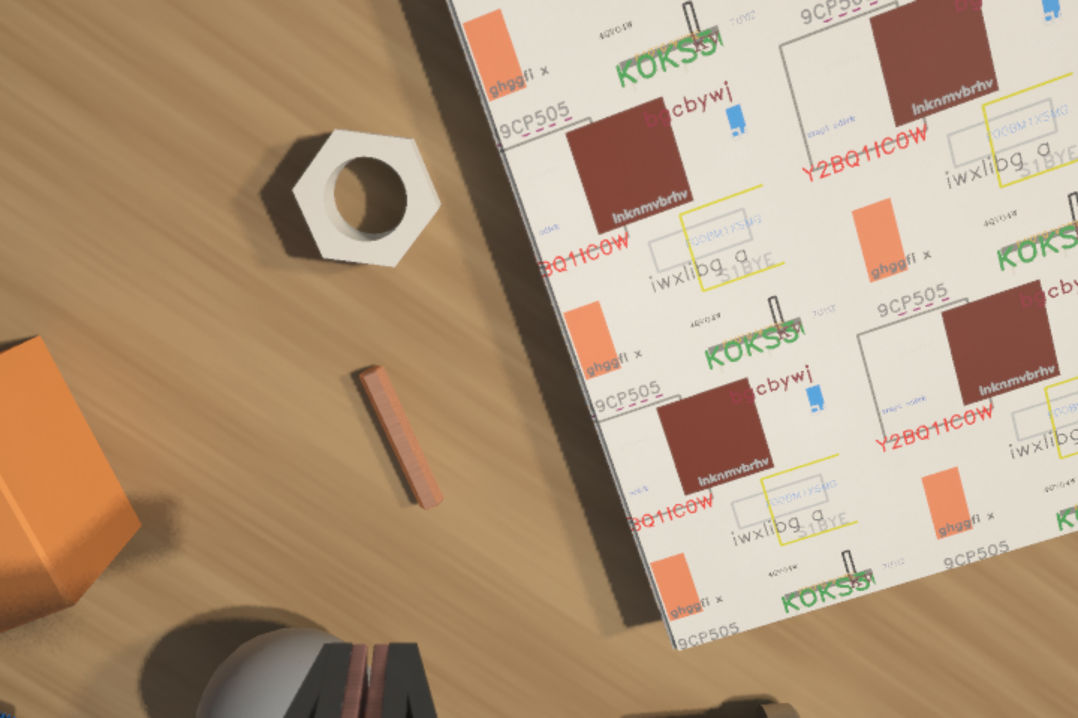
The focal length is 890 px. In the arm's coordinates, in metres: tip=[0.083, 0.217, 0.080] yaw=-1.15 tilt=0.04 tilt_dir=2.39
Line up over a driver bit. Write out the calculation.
Driver bit: pixel (402, 437)
Going straight down, the gripper lands at: (410, 480)
Offset right in the picture ~ -0.002 m
Offset up in the picture ~ 0.011 m
Picture right, in the arm's axes = (cos(yaw), sin(yaw)) = (cos(-1.15), sin(-1.15)) = (0.408, -0.913)
Picture up, in the arm's axes = (-sin(yaw), cos(yaw)) = (0.913, 0.408)
Move = offset right * picture right + offset up * picture up = -0.002 * (0.408, -0.913) + 0.011 * (0.913, 0.408) = (0.009, 0.006) m
Target = tip + move = (0.083, 0.217) + (0.009, 0.006) = (0.092, 0.223) m
Length of the move = sqrt(0.009**2 + 0.006**2) = 0.011 m
Already lined up (within 0.02 m)? 0.011 < 0.02, so yes
